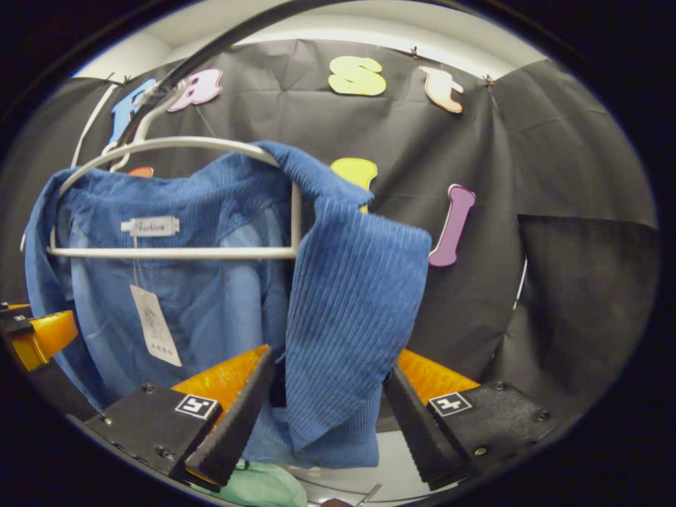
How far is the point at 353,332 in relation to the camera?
0.324 ft

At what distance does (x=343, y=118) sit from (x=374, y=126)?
90mm

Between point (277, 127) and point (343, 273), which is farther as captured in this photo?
point (277, 127)

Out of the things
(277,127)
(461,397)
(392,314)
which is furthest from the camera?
(277,127)

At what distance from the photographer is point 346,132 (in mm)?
532

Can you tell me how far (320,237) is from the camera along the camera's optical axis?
9.7cm

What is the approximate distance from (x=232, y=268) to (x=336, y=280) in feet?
0.25

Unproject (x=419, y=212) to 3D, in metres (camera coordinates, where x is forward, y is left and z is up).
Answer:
(0.588, -0.226, 0.129)

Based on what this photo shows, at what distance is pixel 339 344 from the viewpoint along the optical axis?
10.0cm

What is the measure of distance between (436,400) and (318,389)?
0.06 meters

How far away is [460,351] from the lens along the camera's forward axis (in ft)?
2.25

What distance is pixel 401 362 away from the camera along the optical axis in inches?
4.38

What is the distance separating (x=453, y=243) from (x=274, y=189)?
2.028 feet

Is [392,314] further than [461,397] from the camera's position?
Yes

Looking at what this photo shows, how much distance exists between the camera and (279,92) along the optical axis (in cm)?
48.9

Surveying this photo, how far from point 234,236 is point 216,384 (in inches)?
3.98

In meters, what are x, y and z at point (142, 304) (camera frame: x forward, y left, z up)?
(0.130, 0.161, -0.047)

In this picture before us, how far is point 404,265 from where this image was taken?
0.10m

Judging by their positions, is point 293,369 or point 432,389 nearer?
point 432,389

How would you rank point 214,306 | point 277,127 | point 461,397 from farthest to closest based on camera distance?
point 277,127 > point 214,306 > point 461,397

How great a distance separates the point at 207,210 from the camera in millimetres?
132

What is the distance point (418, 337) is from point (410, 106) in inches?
33.06

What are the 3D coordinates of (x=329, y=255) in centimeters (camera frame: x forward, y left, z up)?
(9.8, 0.4, -0.1)
